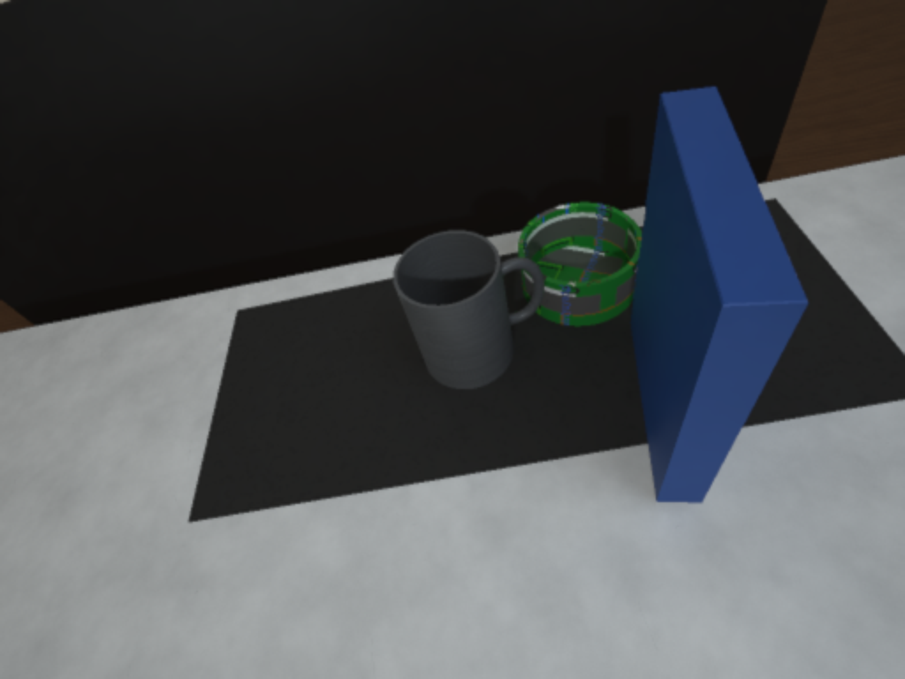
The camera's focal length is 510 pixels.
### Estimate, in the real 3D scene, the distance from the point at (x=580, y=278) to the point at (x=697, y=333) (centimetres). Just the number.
28.3

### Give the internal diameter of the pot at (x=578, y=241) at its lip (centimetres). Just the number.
10.5

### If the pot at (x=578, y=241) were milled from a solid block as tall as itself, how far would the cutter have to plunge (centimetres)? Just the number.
5.3

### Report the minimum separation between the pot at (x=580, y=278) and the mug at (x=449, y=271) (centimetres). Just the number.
0.6

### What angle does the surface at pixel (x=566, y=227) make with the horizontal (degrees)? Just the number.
90

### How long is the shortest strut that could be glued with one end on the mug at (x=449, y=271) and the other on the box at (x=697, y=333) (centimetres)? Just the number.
7.7

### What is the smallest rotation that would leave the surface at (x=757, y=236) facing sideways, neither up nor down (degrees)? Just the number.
90

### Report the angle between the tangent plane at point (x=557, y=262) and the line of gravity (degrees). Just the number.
89

